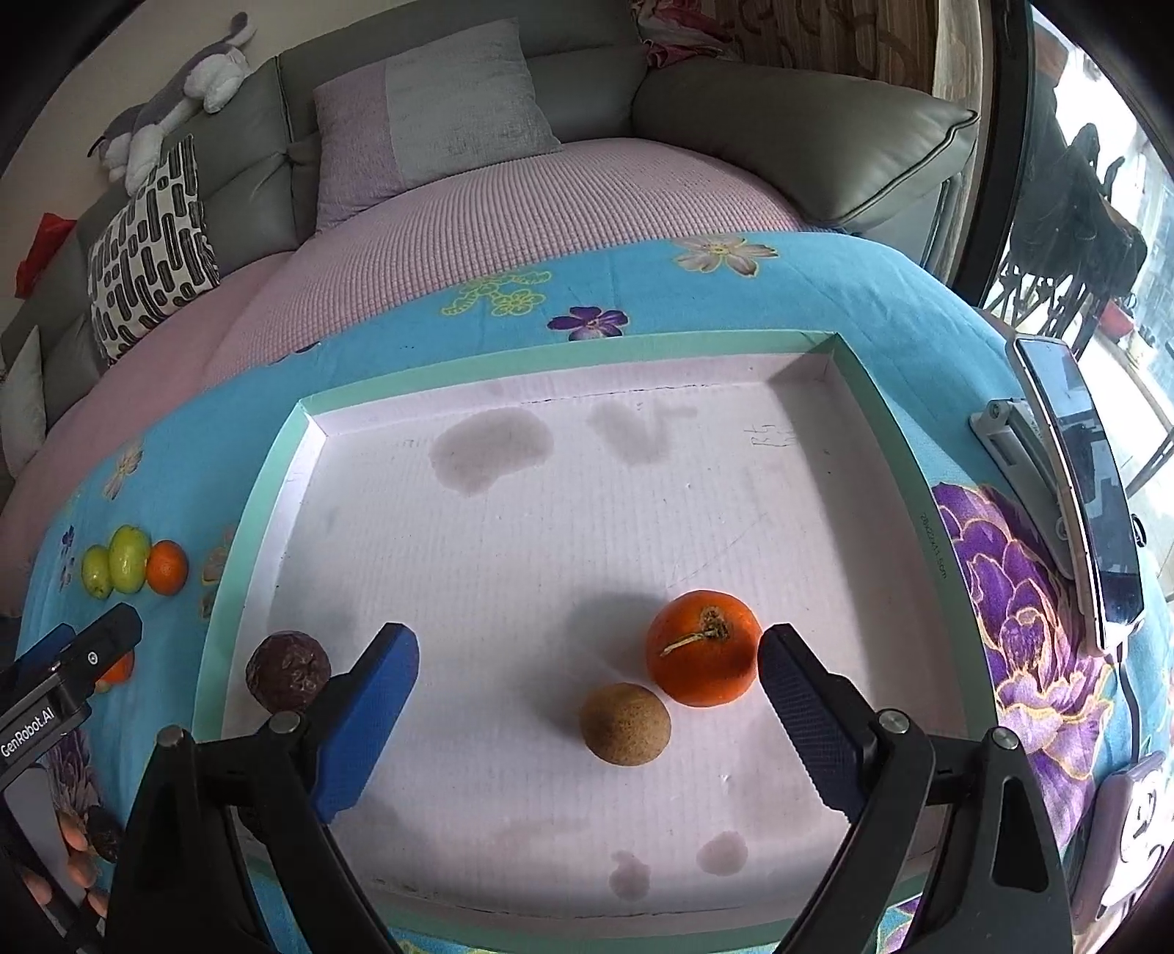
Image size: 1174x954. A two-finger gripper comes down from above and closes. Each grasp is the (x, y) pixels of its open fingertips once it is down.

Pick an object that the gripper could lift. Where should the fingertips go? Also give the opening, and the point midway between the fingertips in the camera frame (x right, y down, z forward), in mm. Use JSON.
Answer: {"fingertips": [[663, 593], [690, 776]], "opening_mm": 62, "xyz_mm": [29, 56, 132]}

